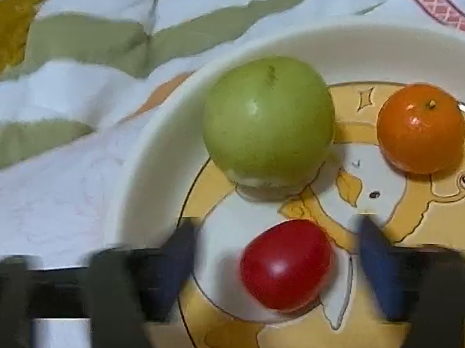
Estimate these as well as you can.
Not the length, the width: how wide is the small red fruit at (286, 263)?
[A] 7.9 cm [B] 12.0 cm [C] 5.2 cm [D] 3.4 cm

D

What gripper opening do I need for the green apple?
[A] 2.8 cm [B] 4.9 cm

B

